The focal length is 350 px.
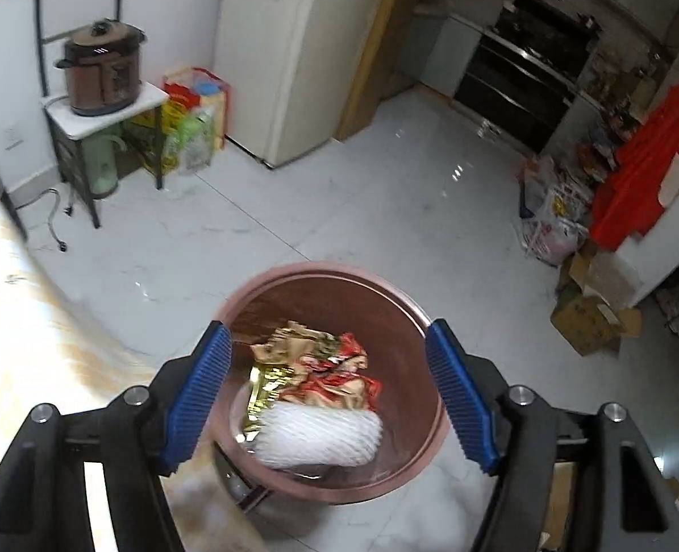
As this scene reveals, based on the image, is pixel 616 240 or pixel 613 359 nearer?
pixel 616 240

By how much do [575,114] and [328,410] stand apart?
286.1 centimetres

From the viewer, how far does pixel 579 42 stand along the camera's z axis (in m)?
1.945

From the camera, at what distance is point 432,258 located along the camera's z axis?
1.487 meters

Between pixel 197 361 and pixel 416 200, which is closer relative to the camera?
pixel 197 361

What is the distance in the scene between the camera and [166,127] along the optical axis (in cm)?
116.6

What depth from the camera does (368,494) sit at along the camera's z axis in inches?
10.22

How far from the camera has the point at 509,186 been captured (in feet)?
6.990

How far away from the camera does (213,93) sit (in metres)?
1.279

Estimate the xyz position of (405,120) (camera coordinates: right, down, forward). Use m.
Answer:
(0.469, -1.063, 2.225)

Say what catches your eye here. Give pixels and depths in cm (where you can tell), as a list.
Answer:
- fridge (317, 40): 108.8 cm
- brown trash bin (420, 466): 29.3 cm
- white foam net (323, 438)

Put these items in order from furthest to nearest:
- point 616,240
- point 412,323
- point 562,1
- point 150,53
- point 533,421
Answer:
point 562,1 → point 616,240 → point 150,53 → point 412,323 → point 533,421

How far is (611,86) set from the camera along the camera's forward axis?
187.5 cm

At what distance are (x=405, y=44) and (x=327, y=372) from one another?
2.289 metres

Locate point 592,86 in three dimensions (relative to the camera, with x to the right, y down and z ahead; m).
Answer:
(2.069, -1.443, 1.948)

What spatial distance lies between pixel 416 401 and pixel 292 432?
0.158m

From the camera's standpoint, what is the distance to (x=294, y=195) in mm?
1472

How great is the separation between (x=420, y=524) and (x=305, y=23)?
5.450 feet
